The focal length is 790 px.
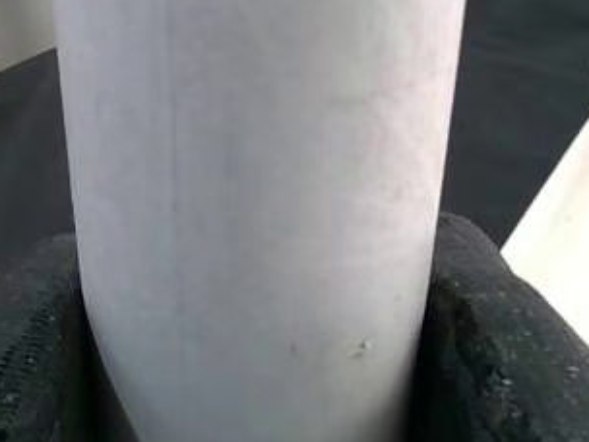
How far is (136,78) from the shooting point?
0.059m

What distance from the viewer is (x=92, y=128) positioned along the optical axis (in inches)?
2.51

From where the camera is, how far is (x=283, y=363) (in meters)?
0.068

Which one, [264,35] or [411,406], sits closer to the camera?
[264,35]

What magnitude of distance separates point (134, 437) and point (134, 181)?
2.8 centimetres

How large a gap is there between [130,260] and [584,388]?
0.038 metres

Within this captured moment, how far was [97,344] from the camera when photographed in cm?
7.5

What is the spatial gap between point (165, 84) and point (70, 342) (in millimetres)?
29

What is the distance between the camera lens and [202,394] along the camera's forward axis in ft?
0.229

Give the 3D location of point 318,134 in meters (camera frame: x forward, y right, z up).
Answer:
(0.060, 0.002, 0.007)

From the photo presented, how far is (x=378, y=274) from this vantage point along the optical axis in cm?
6.8

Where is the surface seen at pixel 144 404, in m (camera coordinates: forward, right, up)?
(0.073, -0.014, -0.017)

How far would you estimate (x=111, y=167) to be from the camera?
6.4 cm

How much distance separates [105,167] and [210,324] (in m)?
0.016

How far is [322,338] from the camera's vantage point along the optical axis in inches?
2.68

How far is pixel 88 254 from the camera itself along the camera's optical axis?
0.071 metres

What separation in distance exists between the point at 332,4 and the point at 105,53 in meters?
0.018

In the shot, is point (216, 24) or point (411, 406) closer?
point (216, 24)

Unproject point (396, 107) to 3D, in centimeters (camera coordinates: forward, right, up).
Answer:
(6.3, 0.8, 0.9)
